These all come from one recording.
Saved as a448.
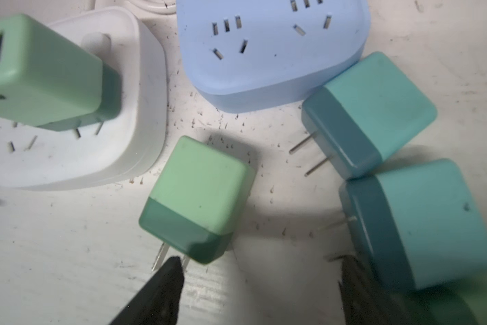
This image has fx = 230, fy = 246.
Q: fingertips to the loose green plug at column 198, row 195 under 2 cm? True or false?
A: False
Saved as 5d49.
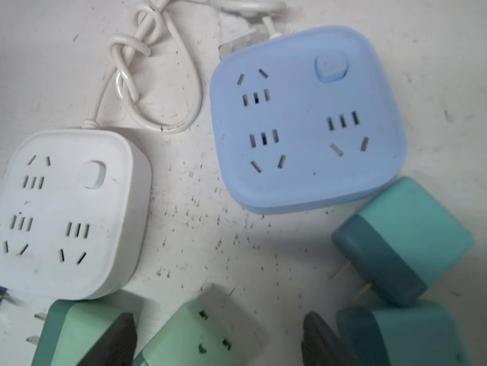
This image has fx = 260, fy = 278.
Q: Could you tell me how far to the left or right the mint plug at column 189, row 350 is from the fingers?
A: 1.3 cm left
